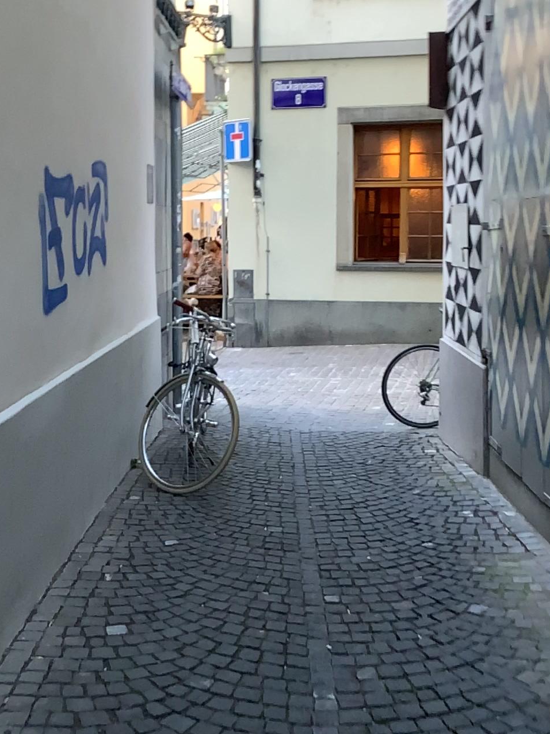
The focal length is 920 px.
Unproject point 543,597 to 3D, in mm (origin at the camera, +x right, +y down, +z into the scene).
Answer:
(1007, 858, 3544)

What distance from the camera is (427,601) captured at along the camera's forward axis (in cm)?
357

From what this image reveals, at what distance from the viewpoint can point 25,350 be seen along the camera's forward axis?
132 inches

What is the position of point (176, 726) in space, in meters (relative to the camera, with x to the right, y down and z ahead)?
(-0.27, 0.99, 2.63)

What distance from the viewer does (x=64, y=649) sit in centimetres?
303

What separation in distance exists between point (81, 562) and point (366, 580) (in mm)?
1168

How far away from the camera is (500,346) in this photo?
16.4 ft

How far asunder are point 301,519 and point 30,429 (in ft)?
5.68

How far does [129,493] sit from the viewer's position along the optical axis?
4.94 meters

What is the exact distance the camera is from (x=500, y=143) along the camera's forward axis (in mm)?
4917

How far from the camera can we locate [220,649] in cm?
314

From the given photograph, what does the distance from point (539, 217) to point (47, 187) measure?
2.20m

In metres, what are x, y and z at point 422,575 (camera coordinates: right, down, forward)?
(0.60, 0.85, 3.84)

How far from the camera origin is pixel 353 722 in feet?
8.88

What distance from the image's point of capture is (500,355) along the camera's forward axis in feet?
16.4
